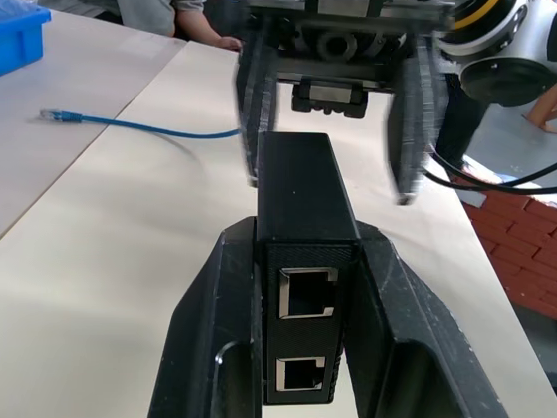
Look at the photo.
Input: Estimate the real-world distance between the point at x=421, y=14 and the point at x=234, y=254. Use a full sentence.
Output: In the real scene, the point at x=421, y=14 and the point at x=234, y=254 are separated by 12.0 cm, point to point.
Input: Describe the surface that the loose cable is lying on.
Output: A pale, off-white tabletop.
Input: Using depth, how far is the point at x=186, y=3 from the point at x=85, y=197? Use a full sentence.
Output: The estimated distance from the point at x=85, y=197 to the point at x=186, y=3 is 108.3 cm.
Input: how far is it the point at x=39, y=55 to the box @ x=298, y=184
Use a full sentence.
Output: Between the point at x=39, y=55 and the box @ x=298, y=184, the distance is 53.6 cm.
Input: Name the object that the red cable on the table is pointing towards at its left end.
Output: The cable is blue, not red, and its plug points towards the table's left side.
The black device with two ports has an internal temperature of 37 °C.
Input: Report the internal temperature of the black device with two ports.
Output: The black device's internal temperature is 37 °C.
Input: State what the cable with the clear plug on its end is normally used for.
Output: Connecting devices to a network.
